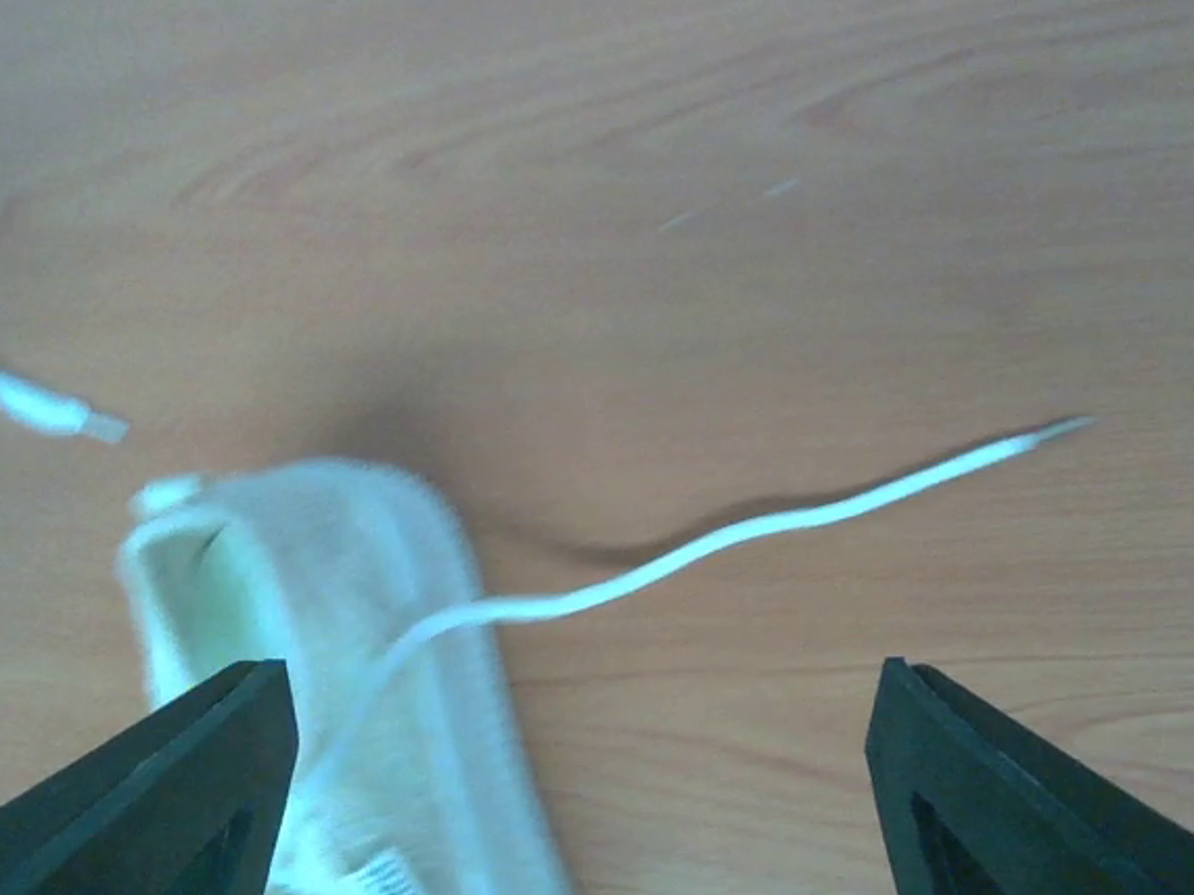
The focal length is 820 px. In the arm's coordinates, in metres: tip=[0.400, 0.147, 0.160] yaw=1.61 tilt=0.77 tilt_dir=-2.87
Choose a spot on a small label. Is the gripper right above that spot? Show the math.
Small label: at (383, 885)
Going straight down, the gripper lands at: (696, 679)
Gap right in the image ≈ -0.071 m
Gap up in the image ≈ -0.047 m
Image right, in the arm's axes = (cos(yaw), sin(yaw)) = (cos(1.61), sin(1.61)) = (-0.039, 0.999)
Image up, in the arm's axes = (-sin(yaw), cos(yaw)) = (-0.999, -0.039)
Move = gap right · image right + gap up · image up = -0.071 · (-0.039, 0.999) + (-0.047) · (-0.999, -0.039) = (0.050, -0.069) m
Target = tip + move = (0.400, 0.147) + (0.050, -0.069) = (0.450, 0.078) m
Distance to move = √(0.050² + (-0.069)²) = 0.085 m
Lined up (within 0.02 m)? 0.085 ≥ 0.02, so no
